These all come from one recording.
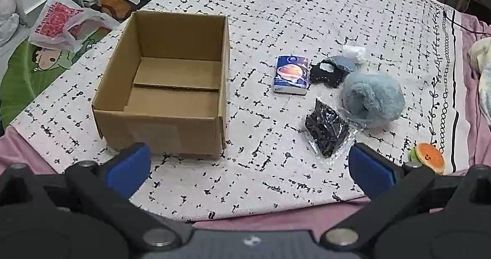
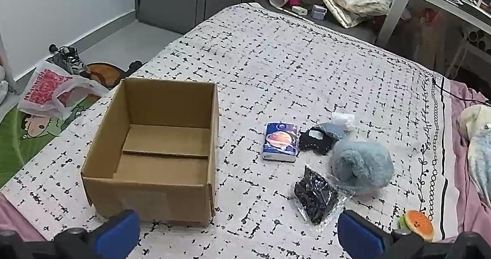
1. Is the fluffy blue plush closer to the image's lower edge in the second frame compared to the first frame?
yes
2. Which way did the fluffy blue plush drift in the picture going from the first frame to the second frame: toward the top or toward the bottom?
toward the bottom
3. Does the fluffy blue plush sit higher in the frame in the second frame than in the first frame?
no
